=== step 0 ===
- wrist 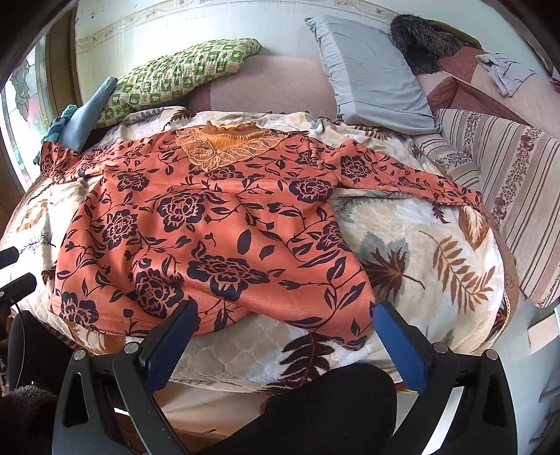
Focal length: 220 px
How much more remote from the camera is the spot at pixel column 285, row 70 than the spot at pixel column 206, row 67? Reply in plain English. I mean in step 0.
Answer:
Something like 0.095 meters.
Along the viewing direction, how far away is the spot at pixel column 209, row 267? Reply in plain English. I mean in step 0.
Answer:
Around 0.205 meters.
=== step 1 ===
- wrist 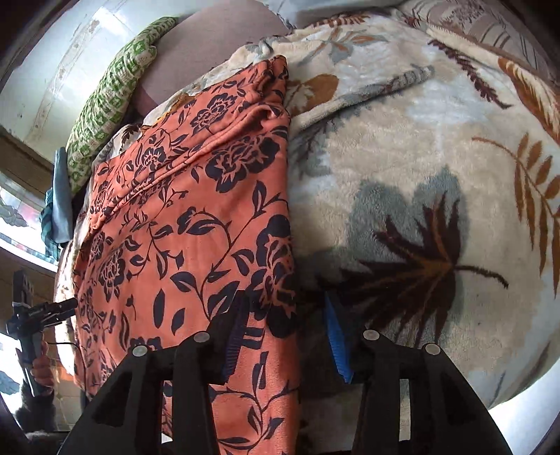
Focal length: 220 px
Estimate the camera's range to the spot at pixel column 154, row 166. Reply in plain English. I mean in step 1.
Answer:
About 0.246 meters.
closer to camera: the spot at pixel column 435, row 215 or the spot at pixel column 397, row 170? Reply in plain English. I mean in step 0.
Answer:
Closer: the spot at pixel column 435, row 215
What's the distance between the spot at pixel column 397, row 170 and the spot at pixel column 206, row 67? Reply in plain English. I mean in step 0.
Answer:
approx 0.640 meters
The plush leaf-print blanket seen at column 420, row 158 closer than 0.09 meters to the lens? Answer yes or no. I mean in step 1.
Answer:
No
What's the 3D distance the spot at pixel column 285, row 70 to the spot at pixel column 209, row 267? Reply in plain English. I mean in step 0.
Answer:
Roughly 0.725 meters.
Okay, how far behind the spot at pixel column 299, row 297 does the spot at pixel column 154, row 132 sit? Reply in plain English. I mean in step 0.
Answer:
Around 0.312 meters deeper.
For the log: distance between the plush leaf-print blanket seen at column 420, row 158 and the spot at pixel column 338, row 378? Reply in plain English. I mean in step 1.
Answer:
My estimate is 0.158 meters.
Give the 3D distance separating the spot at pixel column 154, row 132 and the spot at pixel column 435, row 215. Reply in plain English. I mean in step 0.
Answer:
It's about 0.765 meters.
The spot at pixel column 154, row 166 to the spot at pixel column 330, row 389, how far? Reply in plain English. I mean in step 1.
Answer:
Best guess: 0.314 meters.
